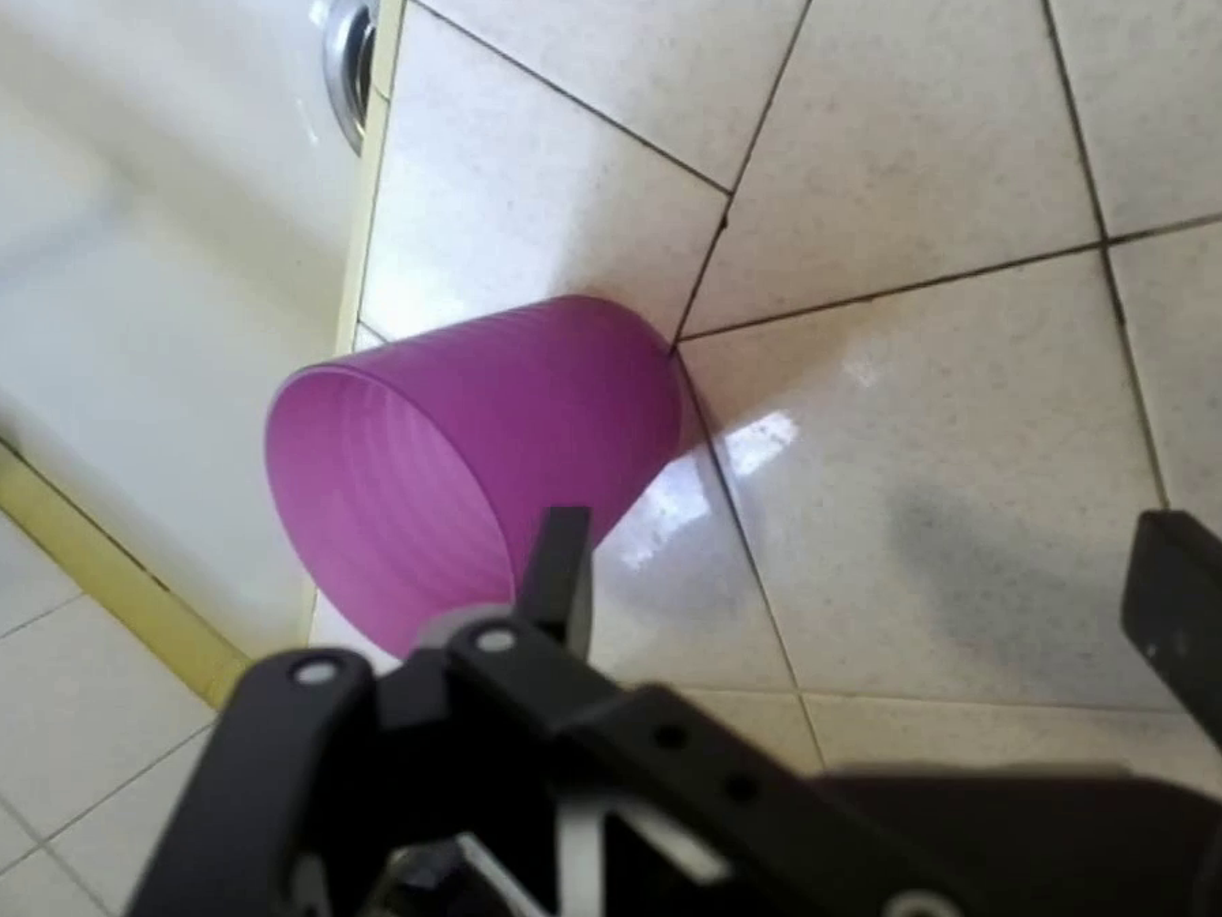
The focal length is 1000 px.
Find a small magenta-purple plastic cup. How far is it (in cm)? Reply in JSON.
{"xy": [499, 418], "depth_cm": 20.4}
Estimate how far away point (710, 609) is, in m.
0.293
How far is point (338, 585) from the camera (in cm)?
24.1
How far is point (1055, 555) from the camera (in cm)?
22.5
